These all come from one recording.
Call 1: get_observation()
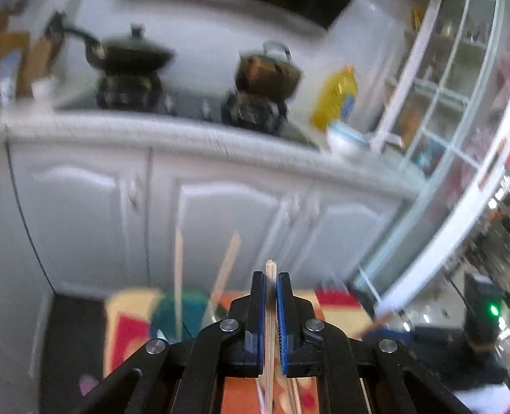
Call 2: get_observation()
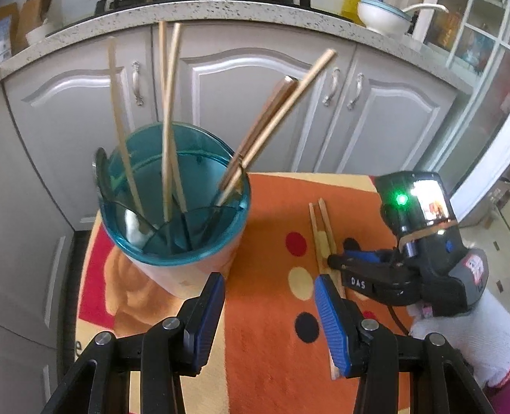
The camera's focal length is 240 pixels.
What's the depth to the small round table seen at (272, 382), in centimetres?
Around 18.6 centimetres.

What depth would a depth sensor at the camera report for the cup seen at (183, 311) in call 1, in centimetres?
Around 31.0 centimetres.

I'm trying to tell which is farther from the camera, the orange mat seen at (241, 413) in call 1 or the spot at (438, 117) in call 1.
The spot at (438, 117) in call 1.

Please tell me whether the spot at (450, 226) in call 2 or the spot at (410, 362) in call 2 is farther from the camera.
The spot at (450, 226) in call 2.

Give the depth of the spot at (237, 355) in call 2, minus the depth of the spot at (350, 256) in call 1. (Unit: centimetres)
-73.1 centimetres.

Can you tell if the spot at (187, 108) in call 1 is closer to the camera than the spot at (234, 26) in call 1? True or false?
True.

